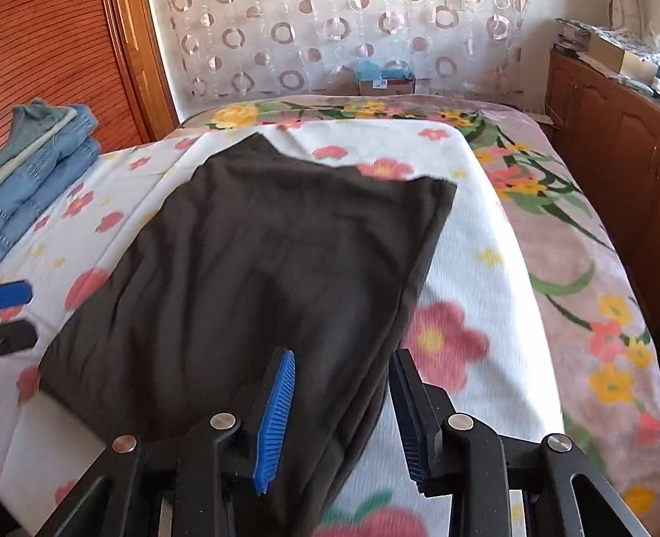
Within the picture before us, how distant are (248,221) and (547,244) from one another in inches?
23.79

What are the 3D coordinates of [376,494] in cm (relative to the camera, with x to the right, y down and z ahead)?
(1.9, 9.2, 11.9)

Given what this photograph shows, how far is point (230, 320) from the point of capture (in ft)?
0.605

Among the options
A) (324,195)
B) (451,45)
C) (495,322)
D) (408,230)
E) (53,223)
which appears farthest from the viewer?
(451,45)

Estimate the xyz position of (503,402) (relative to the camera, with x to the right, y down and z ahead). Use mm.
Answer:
(79, 61, 134)

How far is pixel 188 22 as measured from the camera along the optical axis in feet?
5.283

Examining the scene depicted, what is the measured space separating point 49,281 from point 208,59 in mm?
2086

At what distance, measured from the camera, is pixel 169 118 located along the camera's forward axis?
78.75 inches

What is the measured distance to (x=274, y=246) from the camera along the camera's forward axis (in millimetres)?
227

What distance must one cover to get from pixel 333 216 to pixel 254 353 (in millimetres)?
119

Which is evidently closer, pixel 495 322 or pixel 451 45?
pixel 495 322

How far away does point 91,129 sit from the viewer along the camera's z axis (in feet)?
1.346

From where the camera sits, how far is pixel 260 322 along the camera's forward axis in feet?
0.596

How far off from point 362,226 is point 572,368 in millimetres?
414

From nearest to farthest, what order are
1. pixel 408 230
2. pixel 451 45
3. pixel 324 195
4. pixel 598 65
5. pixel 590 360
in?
pixel 408 230, pixel 324 195, pixel 590 360, pixel 598 65, pixel 451 45

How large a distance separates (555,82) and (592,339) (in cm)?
170.7

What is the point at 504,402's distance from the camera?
0.134 metres

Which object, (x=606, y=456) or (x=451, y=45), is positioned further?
(x=451, y=45)

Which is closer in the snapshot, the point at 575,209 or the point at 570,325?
the point at 570,325

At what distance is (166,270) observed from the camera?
8.51 inches

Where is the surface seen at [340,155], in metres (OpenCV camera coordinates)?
(0.011, -0.113, 0.335)

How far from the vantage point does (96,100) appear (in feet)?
2.977

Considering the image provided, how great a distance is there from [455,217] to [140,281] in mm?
233
